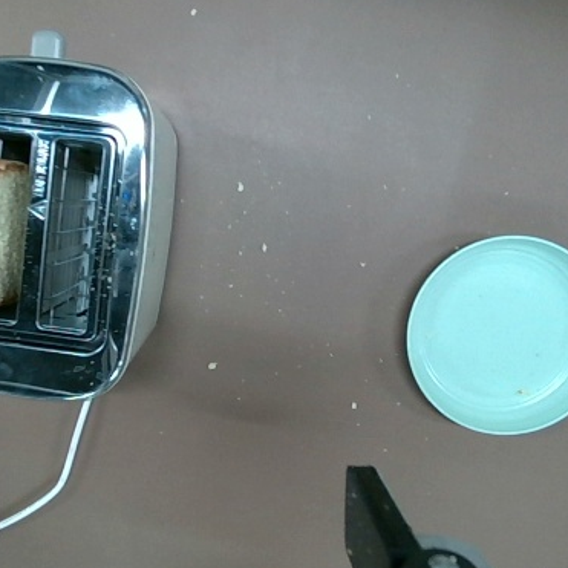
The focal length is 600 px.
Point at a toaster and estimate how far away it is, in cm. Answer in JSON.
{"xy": [149, 187], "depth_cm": 42.5}
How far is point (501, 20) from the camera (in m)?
0.573
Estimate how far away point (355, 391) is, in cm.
61.2
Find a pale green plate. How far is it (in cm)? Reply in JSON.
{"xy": [507, 334], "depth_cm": 59.2}
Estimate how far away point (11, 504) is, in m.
0.643
